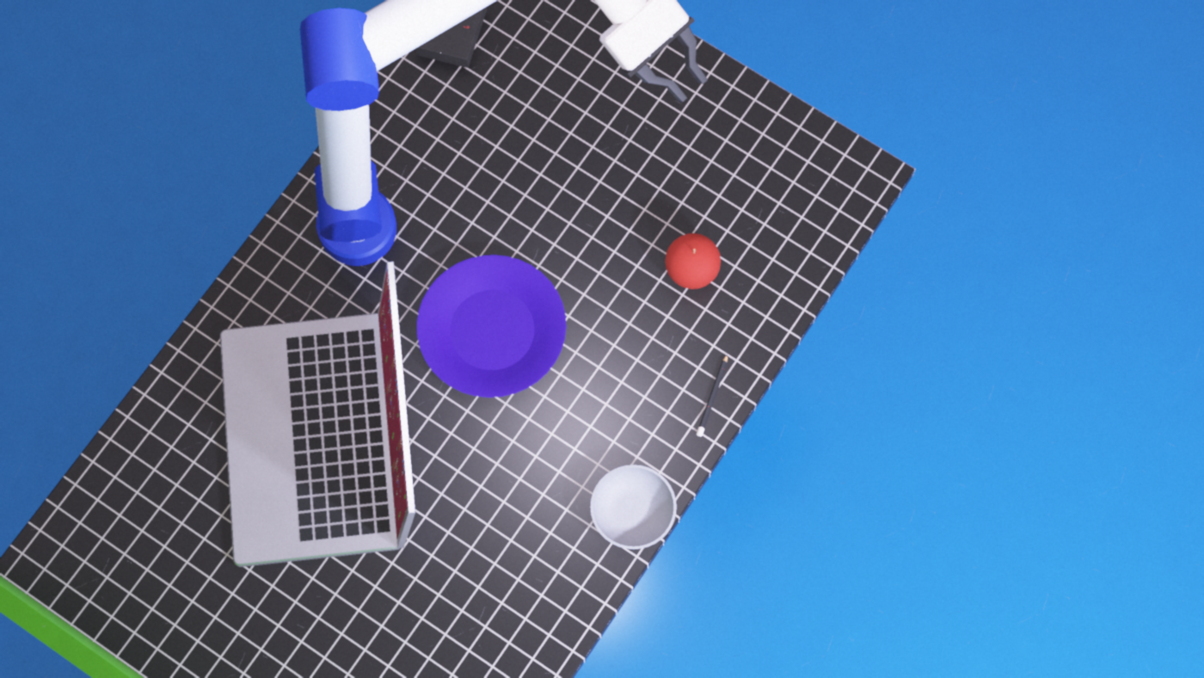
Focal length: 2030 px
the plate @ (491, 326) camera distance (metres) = 2.58
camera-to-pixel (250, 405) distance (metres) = 2.54
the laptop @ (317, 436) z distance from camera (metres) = 2.53
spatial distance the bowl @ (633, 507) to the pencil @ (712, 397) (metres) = 0.17
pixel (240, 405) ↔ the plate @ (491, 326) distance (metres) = 0.33
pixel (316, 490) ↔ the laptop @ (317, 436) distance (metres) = 0.07
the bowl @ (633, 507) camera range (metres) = 2.51
